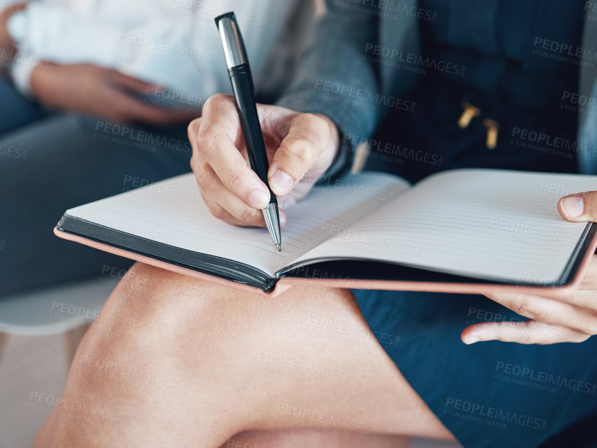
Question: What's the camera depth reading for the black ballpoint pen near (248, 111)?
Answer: Close to 0.337 m.

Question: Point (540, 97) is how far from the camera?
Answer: Somewhere near 0.470 m.

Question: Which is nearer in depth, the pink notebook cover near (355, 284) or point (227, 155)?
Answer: The pink notebook cover near (355, 284), I think.

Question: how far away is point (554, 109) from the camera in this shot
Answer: That's 0.472 m.

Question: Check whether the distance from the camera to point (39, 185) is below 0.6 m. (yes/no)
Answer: yes

